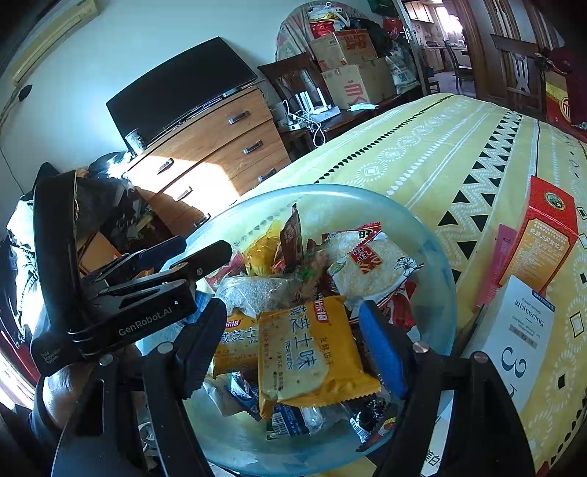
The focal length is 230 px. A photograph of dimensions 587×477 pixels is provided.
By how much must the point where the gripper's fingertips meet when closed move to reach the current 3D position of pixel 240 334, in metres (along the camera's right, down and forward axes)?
(-0.055, 0.056, 0.085)

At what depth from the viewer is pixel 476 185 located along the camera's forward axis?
1.129 feet

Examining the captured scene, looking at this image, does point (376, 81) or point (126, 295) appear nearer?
point (126, 295)

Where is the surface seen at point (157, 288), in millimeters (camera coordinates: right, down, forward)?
(-74, 24, 106)

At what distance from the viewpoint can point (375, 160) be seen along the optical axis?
52.6 cm

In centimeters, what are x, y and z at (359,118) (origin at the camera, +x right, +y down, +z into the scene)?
(42.8, -81.0, 123.9)

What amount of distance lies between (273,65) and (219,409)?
5.696ft

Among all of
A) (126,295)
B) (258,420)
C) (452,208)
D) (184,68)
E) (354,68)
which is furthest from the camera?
(354,68)

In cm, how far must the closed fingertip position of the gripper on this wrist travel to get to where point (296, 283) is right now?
11.2

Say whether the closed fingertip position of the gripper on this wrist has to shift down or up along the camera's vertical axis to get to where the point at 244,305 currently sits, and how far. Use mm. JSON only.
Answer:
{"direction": "down", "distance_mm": 25}

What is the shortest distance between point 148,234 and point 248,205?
0.949 meters

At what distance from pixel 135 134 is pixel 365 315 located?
1.249 m

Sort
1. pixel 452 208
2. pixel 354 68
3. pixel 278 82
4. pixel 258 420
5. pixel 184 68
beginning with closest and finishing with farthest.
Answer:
1. pixel 258 420
2. pixel 452 208
3. pixel 184 68
4. pixel 354 68
5. pixel 278 82

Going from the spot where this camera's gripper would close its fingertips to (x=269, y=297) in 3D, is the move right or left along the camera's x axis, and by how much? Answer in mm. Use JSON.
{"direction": "left", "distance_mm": 24}

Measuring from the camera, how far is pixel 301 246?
287mm

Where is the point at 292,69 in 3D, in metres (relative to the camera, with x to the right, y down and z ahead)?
(0.002, -1.254, 1.262)

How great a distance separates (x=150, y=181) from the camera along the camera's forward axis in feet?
2.933

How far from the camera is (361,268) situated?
21.2 centimetres

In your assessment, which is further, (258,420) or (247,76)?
(247,76)

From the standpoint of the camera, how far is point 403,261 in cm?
18.5

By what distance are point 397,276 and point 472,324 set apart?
0.103m

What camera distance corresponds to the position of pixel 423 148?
488mm

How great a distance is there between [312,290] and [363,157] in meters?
0.457

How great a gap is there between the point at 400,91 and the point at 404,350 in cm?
194.3

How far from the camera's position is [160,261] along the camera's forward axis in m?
0.192

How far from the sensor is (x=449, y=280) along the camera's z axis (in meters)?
0.154
